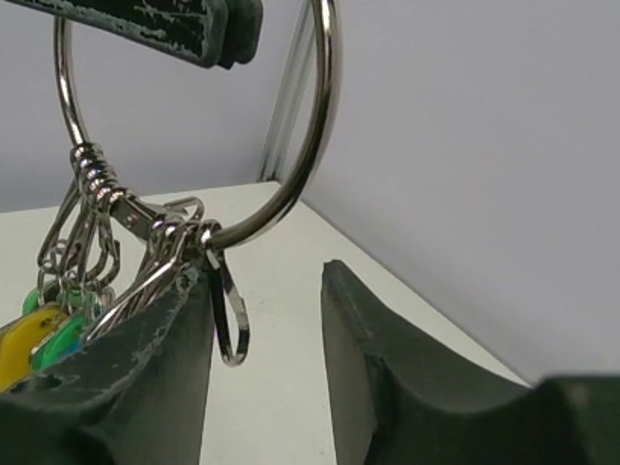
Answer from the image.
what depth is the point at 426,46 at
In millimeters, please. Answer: 796 millimeters.
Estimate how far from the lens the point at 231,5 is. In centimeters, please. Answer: I'd say 11.3 centimeters.
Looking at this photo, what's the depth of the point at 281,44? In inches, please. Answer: About 36.6 inches from the camera.
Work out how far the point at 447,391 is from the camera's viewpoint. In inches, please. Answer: Maybe 2.8 inches.
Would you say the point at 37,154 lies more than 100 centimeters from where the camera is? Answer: no
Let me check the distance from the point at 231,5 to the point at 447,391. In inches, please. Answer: ~3.2 inches
